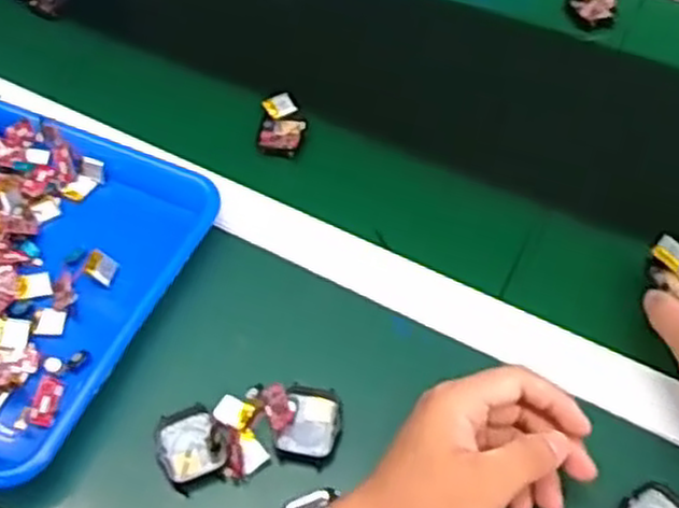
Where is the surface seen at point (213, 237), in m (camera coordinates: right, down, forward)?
(-0.088, -0.012, 0.550)

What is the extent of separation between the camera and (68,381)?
1.645 feet

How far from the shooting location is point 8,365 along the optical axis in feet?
1.611

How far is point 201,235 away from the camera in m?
0.538

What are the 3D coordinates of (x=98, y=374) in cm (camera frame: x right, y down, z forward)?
(-14.7, 7.2, 48.4)

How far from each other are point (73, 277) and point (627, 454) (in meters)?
0.357

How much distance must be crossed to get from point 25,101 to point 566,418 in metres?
0.527

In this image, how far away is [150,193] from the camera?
591mm

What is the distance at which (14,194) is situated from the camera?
22.34 inches

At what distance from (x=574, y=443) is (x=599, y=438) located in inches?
2.14

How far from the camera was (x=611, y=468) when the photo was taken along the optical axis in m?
0.480

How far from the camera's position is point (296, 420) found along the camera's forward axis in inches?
19.44

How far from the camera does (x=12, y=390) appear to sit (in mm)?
495

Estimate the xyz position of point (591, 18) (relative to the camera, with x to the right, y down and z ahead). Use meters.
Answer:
(0.223, -0.211, 0.714)

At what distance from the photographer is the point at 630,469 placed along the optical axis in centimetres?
47.8
